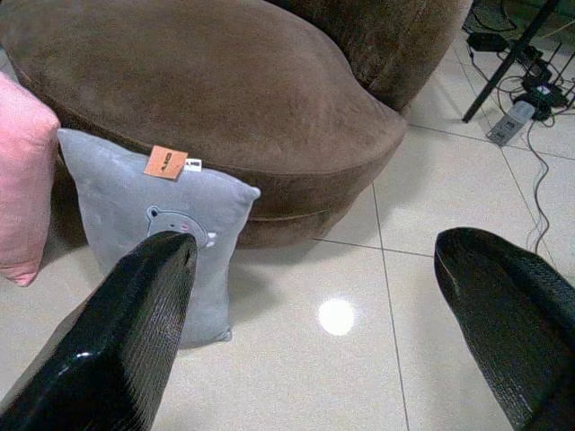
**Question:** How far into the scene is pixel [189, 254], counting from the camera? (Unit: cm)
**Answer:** Estimated at 10.0 centimeters.

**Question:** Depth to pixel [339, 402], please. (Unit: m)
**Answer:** 0.776 meters from the camera.

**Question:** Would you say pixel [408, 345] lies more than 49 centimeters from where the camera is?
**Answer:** Yes

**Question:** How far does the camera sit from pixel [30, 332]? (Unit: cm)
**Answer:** It's 71.7 centimeters away.

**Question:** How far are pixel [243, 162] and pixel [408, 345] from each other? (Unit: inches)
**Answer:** That's roughly 24.2 inches.

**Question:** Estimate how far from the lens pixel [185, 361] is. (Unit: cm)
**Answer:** I'd say 75.2 centimeters.

